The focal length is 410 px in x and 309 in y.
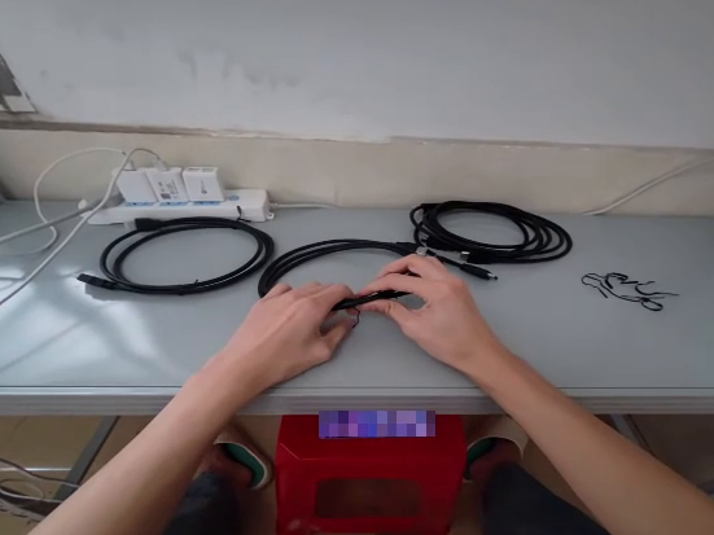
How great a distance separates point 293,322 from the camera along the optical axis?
316 mm

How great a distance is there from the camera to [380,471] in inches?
23.81

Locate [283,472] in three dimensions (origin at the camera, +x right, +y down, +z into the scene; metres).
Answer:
(-0.110, 0.408, 0.599)

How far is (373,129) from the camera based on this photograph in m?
0.536

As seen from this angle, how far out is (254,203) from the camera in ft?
1.863

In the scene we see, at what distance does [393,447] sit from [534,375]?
0.381 m

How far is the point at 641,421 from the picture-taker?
0.953 meters

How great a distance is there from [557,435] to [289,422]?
42.8cm

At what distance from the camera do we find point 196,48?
19.16 inches

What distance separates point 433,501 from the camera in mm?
662

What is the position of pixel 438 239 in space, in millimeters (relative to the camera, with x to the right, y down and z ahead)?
(102, -45, 503)

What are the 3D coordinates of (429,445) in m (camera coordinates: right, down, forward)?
(0.109, 0.350, 0.584)

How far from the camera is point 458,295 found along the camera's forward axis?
31.8cm

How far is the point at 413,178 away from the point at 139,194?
361 millimetres

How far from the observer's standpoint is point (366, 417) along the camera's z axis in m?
0.580

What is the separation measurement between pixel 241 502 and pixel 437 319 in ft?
2.645
